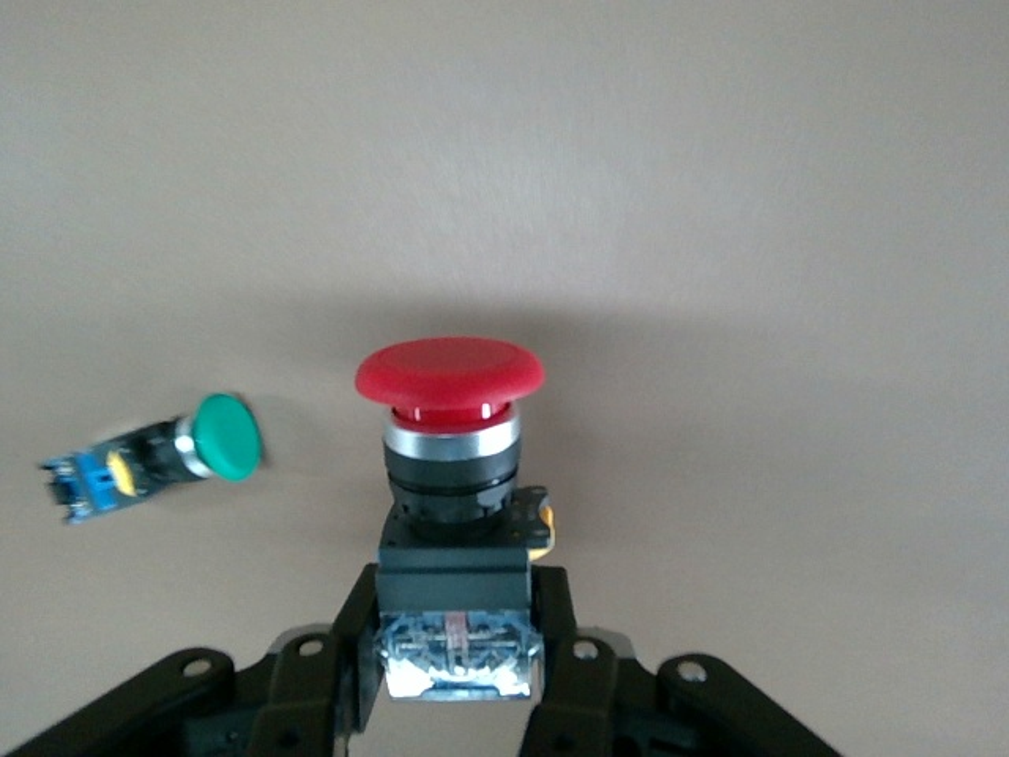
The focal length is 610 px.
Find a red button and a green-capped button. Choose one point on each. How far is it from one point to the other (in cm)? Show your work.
Red button: at (446, 385), depth ≈ 12.6 cm
Green-capped button: at (226, 432), depth ≈ 25.5 cm
Difference in the image plane ≈ 10.8 cm
Depth difference = 25.5 - 12.6 = 12.9 cm
Distance = sqrt(difference in the image plane^2 + depth difference^2) = sqrt(10.8^2 + 12.9^2) = 16.8 cm
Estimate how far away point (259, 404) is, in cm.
27.6
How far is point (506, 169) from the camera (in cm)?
25.4
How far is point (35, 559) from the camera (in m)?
0.293
